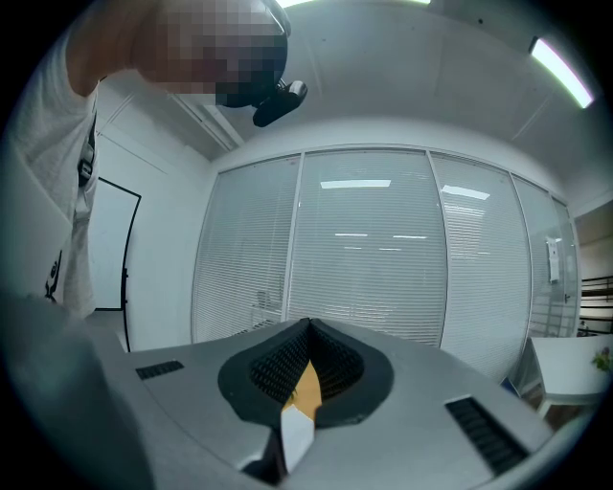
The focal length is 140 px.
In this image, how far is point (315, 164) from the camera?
1.19 meters

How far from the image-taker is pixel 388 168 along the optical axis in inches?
39.66

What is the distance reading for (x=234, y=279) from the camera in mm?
1194

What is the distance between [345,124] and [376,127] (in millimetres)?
319

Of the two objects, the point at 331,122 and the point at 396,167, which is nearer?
the point at 396,167

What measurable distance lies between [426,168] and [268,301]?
168.2cm

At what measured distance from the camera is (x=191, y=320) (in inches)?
51.02

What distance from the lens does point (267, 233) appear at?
117.9 centimetres

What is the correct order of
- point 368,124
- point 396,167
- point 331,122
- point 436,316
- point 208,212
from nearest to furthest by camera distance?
point 436,316, point 396,167, point 368,124, point 331,122, point 208,212

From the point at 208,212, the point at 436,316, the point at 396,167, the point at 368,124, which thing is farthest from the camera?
the point at 208,212

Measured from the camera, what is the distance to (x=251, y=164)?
4.603ft

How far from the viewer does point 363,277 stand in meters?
0.90

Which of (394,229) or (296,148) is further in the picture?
(296,148)

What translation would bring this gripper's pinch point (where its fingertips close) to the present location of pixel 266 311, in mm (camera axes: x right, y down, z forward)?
(-317, 468, 945)

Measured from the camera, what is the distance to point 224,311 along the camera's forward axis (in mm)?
1165

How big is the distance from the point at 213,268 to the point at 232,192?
0.82m

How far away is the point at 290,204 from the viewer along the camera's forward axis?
1169mm

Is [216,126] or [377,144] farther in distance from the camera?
[216,126]

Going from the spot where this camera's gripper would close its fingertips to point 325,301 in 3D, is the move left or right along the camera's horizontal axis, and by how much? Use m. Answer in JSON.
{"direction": "right", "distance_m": 0.122}

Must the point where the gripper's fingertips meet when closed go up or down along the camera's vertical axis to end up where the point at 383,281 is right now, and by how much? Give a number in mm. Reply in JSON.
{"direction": "down", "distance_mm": 185}

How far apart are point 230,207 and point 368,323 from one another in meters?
1.60

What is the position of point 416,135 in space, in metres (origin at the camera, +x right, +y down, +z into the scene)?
(1.031, -1.048, 0.988)

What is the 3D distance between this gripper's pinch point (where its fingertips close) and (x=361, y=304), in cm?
90.0

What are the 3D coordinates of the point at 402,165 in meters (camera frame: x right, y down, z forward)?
(0.780, -0.661, 0.979)

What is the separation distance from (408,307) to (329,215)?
83.1cm

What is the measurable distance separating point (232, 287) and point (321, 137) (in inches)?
65.62

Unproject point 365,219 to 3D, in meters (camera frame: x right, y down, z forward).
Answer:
(0.406, -0.180, 0.977)
